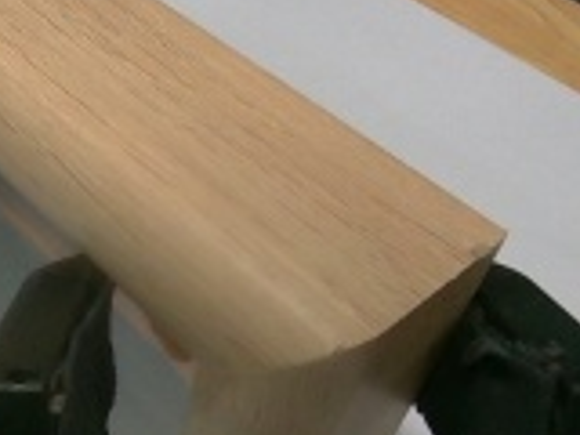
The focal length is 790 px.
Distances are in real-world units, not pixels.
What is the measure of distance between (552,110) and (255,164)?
10.08 inches

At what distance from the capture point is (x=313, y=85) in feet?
0.998

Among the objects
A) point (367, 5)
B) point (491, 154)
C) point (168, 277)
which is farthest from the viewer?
point (367, 5)

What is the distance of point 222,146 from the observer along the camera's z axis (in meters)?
0.079

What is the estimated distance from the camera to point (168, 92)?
8.4 centimetres

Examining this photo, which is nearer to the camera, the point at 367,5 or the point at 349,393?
the point at 349,393

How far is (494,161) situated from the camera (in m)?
0.285

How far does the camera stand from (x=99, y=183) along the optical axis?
74mm

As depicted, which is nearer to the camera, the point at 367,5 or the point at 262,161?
the point at 262,161

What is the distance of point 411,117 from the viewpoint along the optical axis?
0.297 m

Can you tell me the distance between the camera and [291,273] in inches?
2.70

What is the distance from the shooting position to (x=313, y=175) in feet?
0.258

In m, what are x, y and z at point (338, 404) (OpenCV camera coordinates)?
(0.004, 0.017, 0.072)

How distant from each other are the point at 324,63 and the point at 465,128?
6.0 cm

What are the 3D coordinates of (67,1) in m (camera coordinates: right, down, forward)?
(-0.027, -0.026, 0.093)

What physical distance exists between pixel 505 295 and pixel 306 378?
34 mm

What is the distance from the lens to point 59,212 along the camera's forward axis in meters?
0.078

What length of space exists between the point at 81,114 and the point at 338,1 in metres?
0.283

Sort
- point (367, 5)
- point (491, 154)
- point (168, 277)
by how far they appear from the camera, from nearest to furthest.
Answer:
point (168, 277), point (491, 154), point (367, 5)

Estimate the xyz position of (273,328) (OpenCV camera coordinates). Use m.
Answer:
(-0.002, 0.009, 0.066)

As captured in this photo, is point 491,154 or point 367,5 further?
point 367,5
